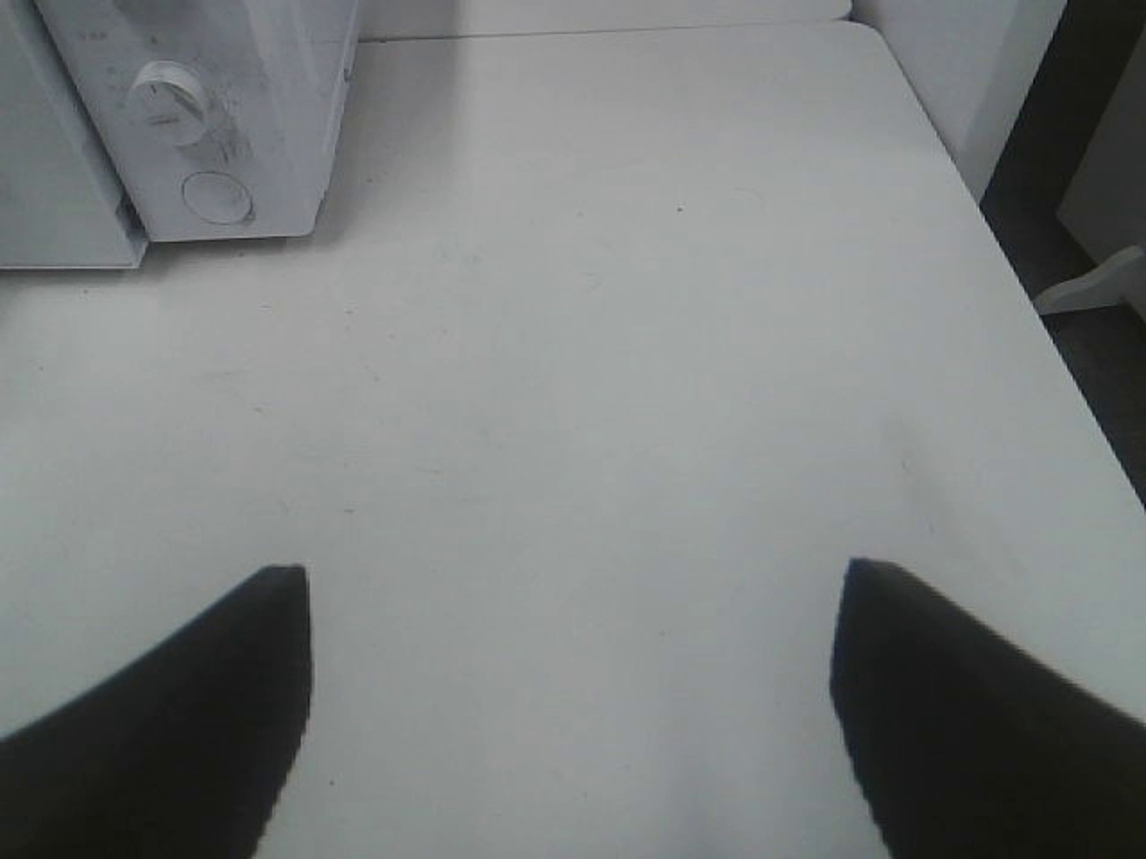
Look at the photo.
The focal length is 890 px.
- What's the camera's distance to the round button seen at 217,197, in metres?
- 0.491 m
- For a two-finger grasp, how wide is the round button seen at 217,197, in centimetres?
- 3.5 cm
